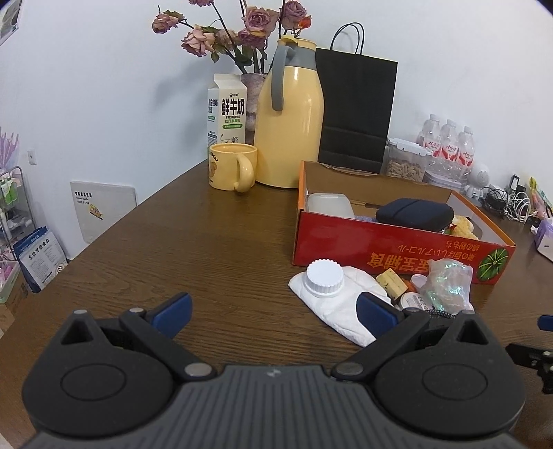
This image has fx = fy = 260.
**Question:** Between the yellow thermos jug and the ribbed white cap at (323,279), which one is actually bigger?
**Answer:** yellow thermos jug

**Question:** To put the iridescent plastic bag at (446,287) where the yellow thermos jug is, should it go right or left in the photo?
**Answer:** left

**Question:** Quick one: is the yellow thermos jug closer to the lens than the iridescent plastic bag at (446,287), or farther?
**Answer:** farther

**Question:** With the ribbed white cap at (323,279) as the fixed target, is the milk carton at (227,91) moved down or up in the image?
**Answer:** down

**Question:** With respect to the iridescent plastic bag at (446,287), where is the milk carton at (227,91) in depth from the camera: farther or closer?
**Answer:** farther

